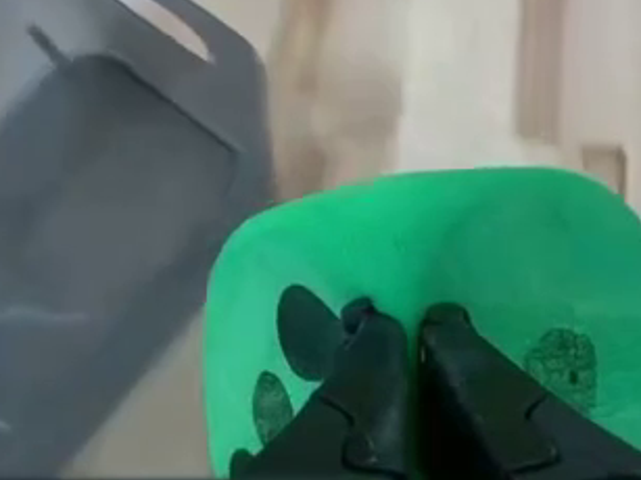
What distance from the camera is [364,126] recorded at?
0.27m

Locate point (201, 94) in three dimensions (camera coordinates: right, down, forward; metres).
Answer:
(-0.043, -0.053, 0.246)

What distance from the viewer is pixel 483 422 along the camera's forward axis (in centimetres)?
6.8

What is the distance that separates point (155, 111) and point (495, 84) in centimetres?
13.8

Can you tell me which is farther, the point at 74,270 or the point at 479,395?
the point at 74,270

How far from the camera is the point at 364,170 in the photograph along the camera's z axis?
260mm

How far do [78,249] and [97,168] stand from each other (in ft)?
0.11

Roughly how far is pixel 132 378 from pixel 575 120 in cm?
19.1

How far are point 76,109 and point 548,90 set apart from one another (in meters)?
0.19

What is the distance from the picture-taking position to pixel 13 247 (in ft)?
0.88

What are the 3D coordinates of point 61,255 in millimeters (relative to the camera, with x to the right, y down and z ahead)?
(-99, 6, 264)

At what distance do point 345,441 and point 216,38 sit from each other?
160mm

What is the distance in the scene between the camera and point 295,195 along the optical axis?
25.9 cm

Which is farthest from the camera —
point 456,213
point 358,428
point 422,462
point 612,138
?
point 612,138

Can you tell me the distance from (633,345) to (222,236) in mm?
165

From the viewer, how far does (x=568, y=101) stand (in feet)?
0.85

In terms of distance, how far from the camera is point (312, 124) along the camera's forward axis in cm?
26.8

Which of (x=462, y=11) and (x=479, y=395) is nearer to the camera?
(x=479, y=395)

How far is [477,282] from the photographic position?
4.29 inches

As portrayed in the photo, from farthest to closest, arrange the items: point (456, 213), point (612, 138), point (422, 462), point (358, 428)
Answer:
1. point (612, 138)
2. point (456, 213)
3. point (422, 462)
4. point (358, 428)

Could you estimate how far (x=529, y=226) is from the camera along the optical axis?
0.376 feet

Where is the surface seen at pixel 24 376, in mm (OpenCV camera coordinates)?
(-107, 49, 250)

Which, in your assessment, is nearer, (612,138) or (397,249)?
(397,249)
